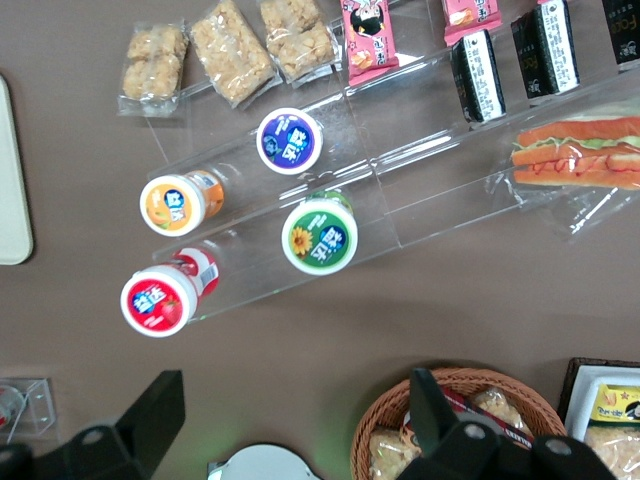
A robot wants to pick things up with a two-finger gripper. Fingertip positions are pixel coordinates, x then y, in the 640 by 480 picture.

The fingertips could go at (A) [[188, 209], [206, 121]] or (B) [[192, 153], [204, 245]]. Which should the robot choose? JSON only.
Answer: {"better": "B", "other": "finger_hits_object"}

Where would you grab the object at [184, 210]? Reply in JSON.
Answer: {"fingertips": [[168, 163], [198, 238]]}

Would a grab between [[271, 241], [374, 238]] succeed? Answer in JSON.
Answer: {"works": true}

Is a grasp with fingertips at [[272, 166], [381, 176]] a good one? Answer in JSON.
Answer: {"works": false, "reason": "misses"}

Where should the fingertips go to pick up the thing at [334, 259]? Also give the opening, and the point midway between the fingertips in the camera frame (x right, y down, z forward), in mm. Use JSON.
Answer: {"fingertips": [[275, 217], [367, 243]], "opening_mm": 76, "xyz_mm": [-2, -8, 306]}

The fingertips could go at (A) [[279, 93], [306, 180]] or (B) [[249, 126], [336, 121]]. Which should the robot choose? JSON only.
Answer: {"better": "B", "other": "blocked"}

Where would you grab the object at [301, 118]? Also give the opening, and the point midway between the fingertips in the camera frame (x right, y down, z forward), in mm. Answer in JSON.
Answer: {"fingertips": [[253, 155], [334, 128]], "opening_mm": 78, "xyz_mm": [-28, -90, 352]}

